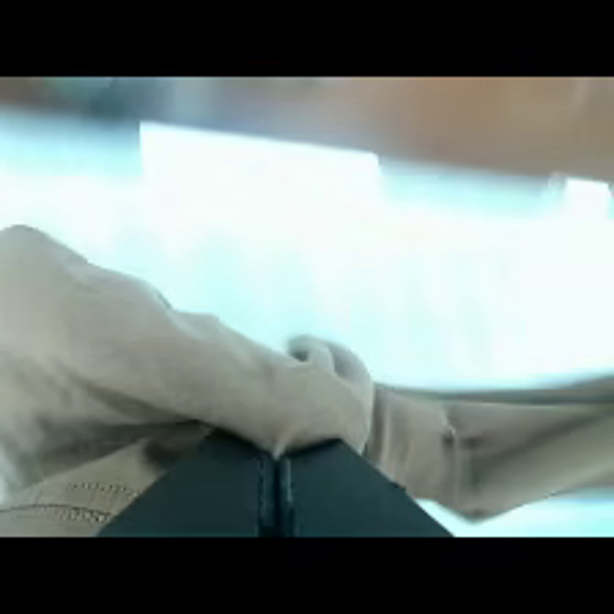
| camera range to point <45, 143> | 0.60 m |
